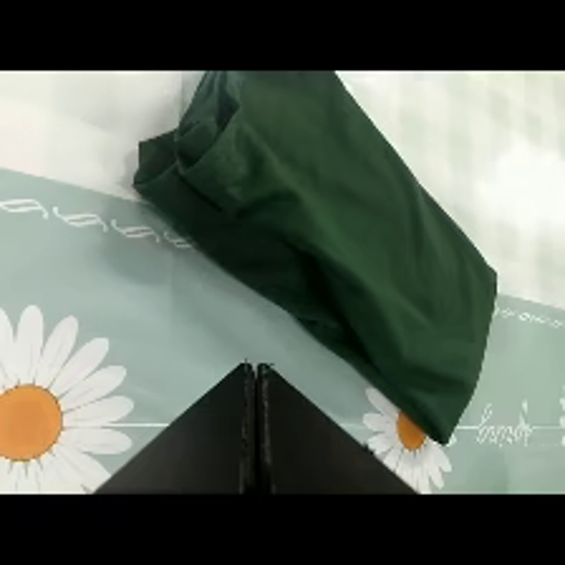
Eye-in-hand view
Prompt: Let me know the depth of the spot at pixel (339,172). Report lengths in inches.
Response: ~17.4 in

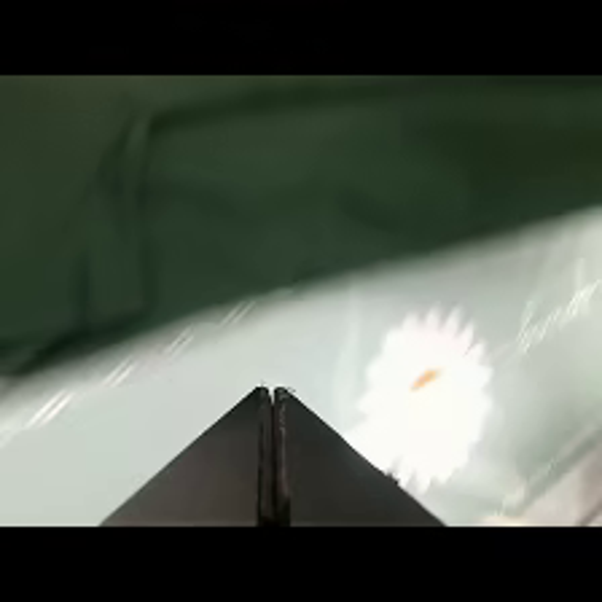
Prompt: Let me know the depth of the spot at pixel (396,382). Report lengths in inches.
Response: ~16.7 in

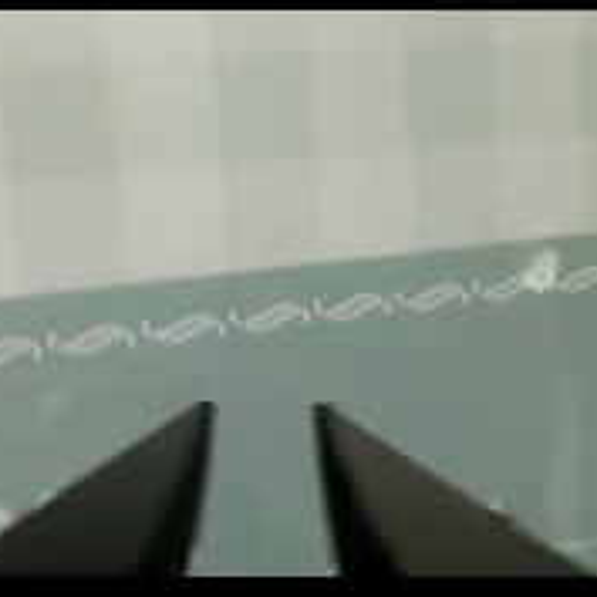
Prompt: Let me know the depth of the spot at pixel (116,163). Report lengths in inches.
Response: ~11.9 in

